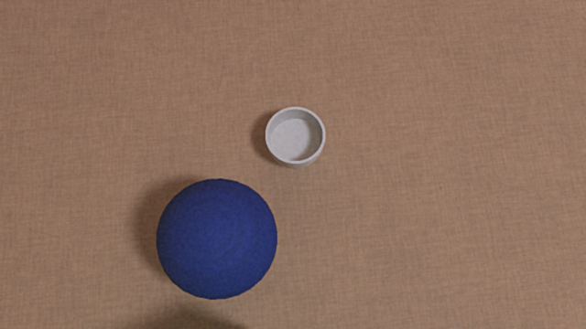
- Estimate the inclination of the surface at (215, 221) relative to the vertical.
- approximately 81 deg
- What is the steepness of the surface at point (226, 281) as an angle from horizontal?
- approximately 51 deg
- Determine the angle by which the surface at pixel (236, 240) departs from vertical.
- approximately 65 deg
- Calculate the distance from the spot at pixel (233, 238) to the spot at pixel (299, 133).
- approximately 10.3 centimetres
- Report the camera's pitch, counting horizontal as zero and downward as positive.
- approximately 74 deg
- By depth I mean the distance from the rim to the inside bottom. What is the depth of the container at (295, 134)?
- approximately 1.4 centimetres
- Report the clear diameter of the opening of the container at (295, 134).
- approximately 3.4 centimetres
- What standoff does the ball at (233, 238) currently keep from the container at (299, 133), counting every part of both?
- approximately 2.9 centimetres
